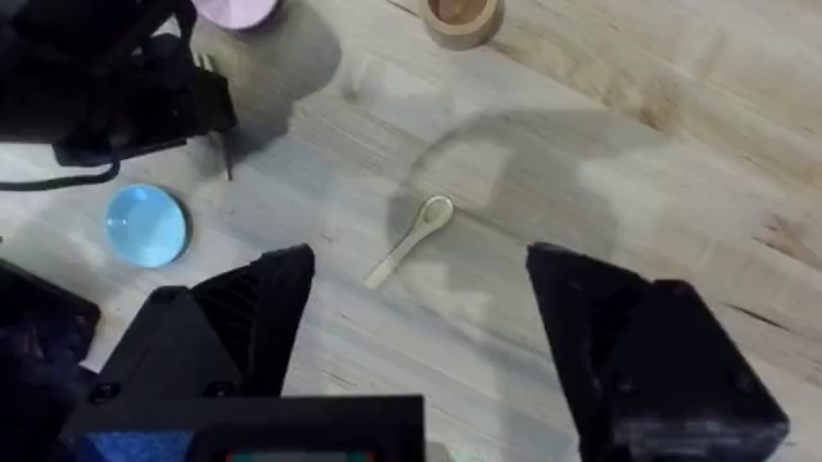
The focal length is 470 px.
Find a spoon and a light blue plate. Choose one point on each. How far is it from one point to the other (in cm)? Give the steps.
Spoon: at (434, 216), depth ≈ 42.1 cm
Light blue plate: at (147, 226), depth ≈ 44.3 cm
Difference in the image plane ≈ 27.1 cm
Depth difference = 44.3 - 42.1 = 2.2 cm
Straight-line distance = sqrt(difference in the image plane^2 + depth difference^2) = sqrt(27.1^2 + 2.2^2) = 27.2 cm
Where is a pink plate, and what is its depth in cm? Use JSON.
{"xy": [240, 19], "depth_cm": 39.6}
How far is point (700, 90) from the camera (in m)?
0.383
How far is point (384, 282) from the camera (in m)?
0.438
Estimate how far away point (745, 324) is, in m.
0.415
